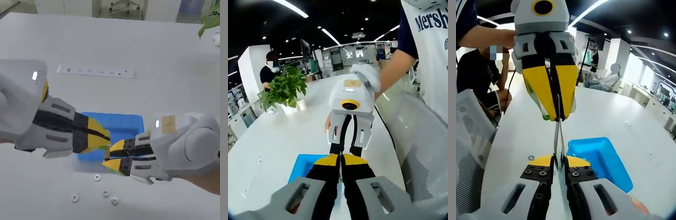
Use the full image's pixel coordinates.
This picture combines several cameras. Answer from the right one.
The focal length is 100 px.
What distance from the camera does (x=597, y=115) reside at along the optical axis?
44.7 cm

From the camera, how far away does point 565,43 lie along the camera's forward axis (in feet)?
0.332

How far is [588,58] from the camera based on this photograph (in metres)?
1.706

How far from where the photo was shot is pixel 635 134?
14.88 inches

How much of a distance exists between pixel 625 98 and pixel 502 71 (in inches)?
46.58

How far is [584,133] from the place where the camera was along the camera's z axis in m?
0.330

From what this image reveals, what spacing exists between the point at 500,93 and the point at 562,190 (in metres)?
0.863

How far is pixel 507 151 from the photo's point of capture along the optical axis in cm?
20.0

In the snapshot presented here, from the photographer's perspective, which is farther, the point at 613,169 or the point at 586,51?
the point at 586,51

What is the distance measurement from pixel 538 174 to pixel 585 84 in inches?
91.04

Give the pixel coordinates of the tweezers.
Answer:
(558, 138)

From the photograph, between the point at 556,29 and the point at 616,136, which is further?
the point at 616,136

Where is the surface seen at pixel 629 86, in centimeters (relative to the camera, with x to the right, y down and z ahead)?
(206.9, -75.5, 259.7)

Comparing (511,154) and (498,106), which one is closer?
(511,154)

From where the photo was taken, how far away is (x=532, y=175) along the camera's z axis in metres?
0.063

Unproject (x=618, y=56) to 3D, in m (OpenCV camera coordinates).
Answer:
(2.253, -2.258, 3.216)

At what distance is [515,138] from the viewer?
0.799 ft
